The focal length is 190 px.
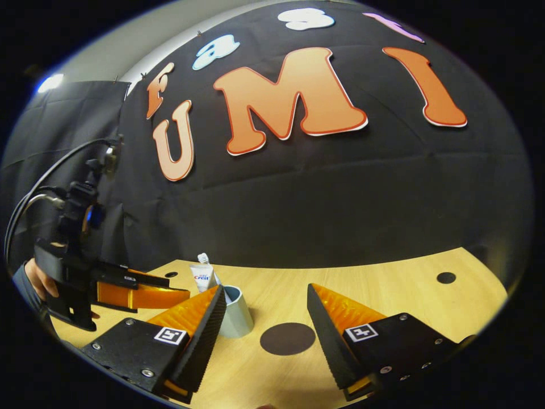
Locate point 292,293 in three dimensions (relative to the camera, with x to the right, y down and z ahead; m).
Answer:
(0.048, 0.224, 0.357)

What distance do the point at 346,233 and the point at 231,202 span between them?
1.068ft

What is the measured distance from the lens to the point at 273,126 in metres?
0.405

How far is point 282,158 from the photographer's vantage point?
0.421m

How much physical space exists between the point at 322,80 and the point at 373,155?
230 mm

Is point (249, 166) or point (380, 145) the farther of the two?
point (249, 166)

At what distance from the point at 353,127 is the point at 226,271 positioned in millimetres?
584

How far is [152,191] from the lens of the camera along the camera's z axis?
0.663 metres

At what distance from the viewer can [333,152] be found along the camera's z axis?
0.370 m

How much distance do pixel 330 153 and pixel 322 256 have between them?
0.952 ft

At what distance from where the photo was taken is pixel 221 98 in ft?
1.436

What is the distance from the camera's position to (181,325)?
74mm

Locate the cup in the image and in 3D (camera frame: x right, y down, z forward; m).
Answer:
(236,312), at (-0.051, 0.182, 0.221)

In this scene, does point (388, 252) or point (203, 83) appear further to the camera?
point (203, 83)

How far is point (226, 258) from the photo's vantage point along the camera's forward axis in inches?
22.90

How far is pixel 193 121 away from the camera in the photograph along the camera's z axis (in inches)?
19.67

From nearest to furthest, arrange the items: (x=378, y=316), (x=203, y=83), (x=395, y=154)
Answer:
(x=378, y=316) → (x=395, y=154) → (x=203, y=83)

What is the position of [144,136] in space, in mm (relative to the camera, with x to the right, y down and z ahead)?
(-577, -361, 624)
